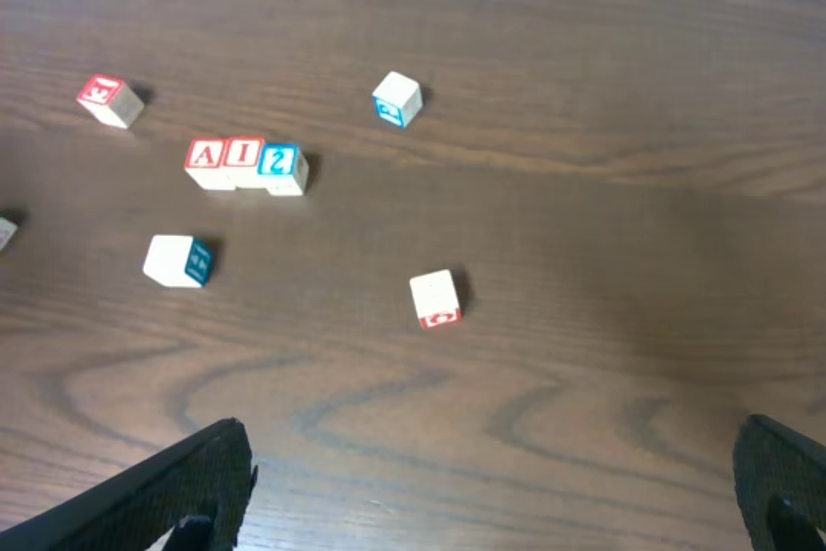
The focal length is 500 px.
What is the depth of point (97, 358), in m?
0.369
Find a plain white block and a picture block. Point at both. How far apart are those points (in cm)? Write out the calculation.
Plain white block: pixel (433, 288), depth ≈ 35.8 cm
Picture block: pixel (178, 262), depth ≈ 36.6 cm
Gap across the image ≈ 19.2 cm
Depth gap = 36.6 - 35.8 = 0.8 cm
Distance = √(gap across the image² + depth gap²) = √(19.2² + 0.8²) = 19.2 cm
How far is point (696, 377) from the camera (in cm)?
36.1
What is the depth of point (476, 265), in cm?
39.6
